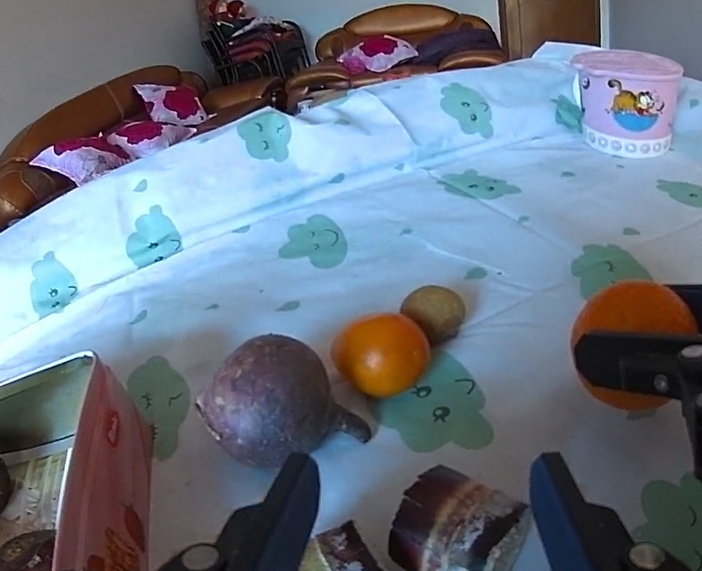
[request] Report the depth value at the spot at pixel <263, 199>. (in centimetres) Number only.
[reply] 36.4
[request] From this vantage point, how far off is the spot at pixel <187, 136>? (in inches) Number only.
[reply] 96.6
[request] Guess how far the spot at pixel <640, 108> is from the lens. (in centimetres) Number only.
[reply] 33.1
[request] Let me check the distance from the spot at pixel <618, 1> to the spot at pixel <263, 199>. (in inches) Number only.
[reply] 163.3
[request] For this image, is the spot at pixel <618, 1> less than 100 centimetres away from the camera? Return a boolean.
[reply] false
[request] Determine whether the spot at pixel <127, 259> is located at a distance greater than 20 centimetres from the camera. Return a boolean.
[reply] true
